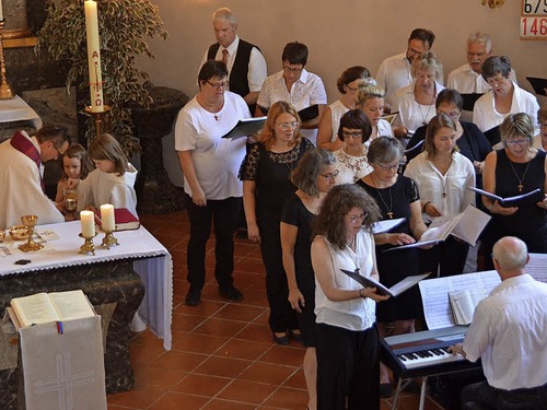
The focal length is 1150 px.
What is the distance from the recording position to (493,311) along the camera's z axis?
533 cm

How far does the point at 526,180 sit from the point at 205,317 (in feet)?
7.99

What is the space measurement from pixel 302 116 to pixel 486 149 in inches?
66.1

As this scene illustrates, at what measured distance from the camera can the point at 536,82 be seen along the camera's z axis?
818cm

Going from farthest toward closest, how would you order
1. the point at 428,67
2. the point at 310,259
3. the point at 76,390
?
the point at 428,67, the point at 310,259, the point at 76,390

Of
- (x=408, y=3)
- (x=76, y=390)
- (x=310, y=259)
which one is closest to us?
(x=76, y=390)

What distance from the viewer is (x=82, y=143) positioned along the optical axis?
33.0 ft

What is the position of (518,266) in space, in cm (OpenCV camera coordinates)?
(115, 29, 538)

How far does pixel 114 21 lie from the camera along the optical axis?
31.0ft

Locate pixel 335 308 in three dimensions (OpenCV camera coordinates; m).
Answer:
(0.31, 0.52, 5.79)

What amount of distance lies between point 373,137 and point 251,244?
220 cm

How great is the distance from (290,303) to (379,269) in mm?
582

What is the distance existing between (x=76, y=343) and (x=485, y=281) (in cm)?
224

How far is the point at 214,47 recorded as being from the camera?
9.52 m

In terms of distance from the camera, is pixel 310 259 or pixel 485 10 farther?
pixel 485 10

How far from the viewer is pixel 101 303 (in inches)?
259

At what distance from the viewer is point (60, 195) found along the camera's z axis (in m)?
7.59

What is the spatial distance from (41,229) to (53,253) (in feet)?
1.49

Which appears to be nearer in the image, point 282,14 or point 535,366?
point 535,366

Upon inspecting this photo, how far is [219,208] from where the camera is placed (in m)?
8.16

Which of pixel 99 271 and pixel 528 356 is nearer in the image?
pixel 528 356

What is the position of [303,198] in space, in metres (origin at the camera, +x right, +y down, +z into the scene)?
(0.17, -0.04, 6.40)

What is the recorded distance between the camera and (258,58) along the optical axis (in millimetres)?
9569
